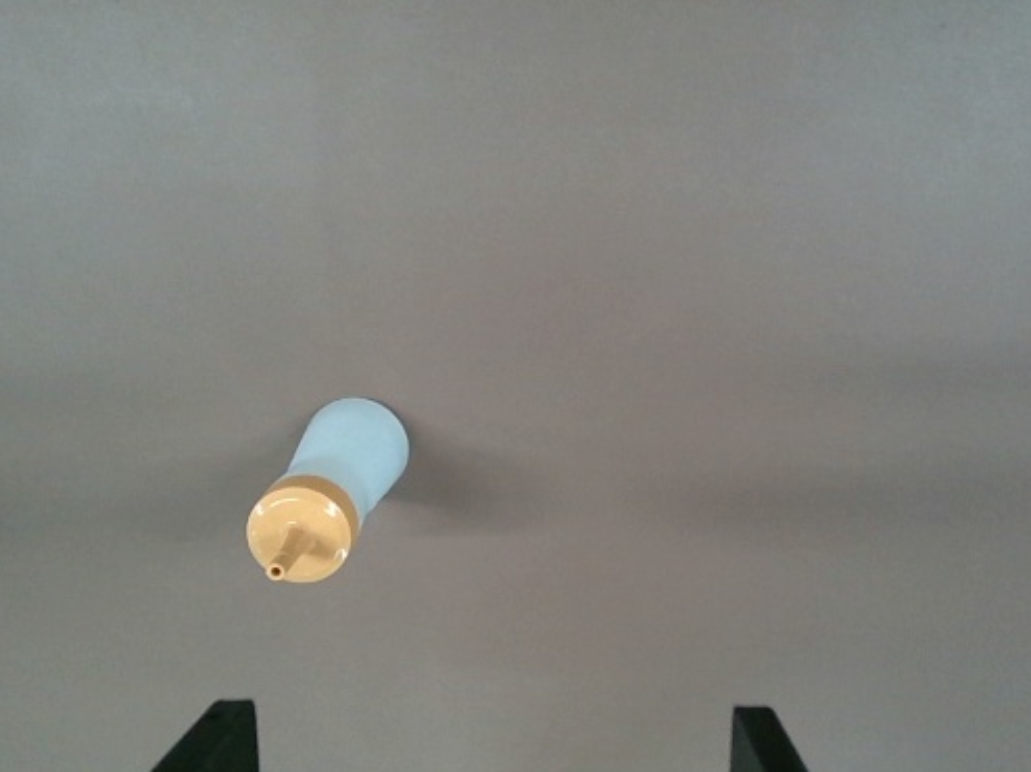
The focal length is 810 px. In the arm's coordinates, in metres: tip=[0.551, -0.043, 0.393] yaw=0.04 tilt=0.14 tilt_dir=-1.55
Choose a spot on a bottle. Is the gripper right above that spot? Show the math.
Bottle: at (332, 489)
Going straight down, the gripper lands at: (533, 369)
Offset right in the image ≈ -0.101 m
Offset up in the image ≈ -0.034 m
Image right, in the arm's axes = (cos(yaw), sin(yaw)) = (cos(0.04), sin(0.04)) = (0.999, 0.040)
Image up, in the arm's axes = (-sin(yaw), cos(yaw)) = (-0.040, 0.999)
Move = offset right × image right + offset up × image up = -0.101 × (0.999, 0.040) + (-0.034) × (-0.040, 0.999) = (-0.100, -0.038) m
New position = tip + move = (0.551, -0.043) + (-0.100, -0.038) = (0.451, -0.081) m
Distance to move = √((-0.100)² + (-0.038)²) = 0.107 m
Lined up (within 0.02 m)? 0.107 ≥ 0.02, so no
